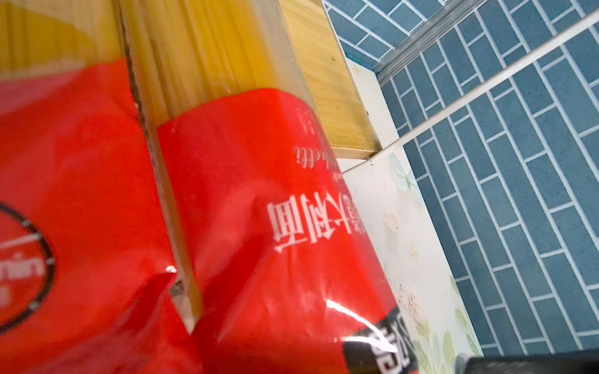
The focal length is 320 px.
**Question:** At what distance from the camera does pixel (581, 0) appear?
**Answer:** 20.4 in.

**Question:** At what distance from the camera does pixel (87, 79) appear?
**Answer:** 3.8 in.

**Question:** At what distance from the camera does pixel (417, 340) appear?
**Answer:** 17.3 in.

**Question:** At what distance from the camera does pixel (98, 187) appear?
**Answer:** 3.2 in.

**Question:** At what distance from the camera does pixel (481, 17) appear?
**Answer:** 24.4 in.

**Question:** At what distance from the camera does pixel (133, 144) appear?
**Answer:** 3.7 in.

